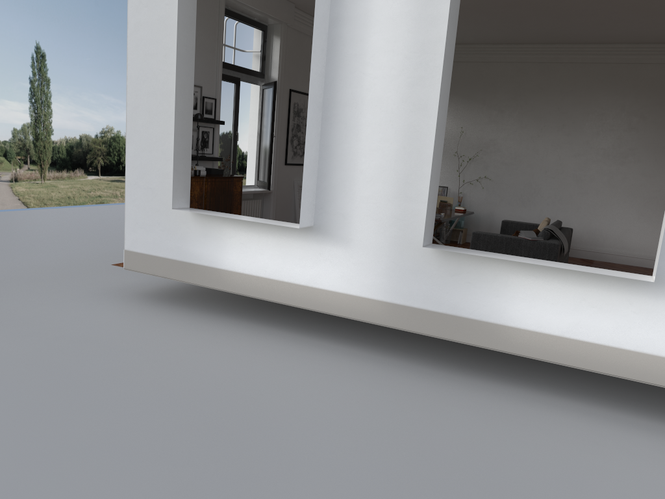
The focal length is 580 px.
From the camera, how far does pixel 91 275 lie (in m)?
8.40

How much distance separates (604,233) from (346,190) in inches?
288

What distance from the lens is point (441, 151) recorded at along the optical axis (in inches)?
207

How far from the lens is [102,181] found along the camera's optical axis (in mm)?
10927

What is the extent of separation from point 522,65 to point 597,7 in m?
2.96

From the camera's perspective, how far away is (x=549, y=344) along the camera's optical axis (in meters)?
5.09

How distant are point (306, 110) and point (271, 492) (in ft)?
27.4

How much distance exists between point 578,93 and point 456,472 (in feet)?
30.2

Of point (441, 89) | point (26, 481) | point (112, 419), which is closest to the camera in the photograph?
point (26, 481)

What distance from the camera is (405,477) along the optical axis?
3781 mm

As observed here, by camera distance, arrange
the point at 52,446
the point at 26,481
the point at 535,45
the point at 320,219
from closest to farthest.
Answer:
the point at 26,481 < the point at 52,446 < the point at 320,219 < the point at 535,45

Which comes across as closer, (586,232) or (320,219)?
(320,219)

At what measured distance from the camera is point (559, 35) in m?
10.2

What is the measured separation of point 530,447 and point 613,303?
144 centimetres

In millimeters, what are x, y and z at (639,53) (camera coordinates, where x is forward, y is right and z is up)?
(10350, 5516, 3746)

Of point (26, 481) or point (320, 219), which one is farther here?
point (320, 219)

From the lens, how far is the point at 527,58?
36.7 feet

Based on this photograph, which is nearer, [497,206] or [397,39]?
[397,39]

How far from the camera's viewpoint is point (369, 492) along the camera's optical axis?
11.8ft

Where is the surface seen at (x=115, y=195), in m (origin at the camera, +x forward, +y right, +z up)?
(11.26, -4.25, 1.31)

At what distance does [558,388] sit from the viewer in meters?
5.54

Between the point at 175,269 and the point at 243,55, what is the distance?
4167 millimetres

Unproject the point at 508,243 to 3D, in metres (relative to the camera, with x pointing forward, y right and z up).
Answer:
(8.39, 2.57, 0.27)
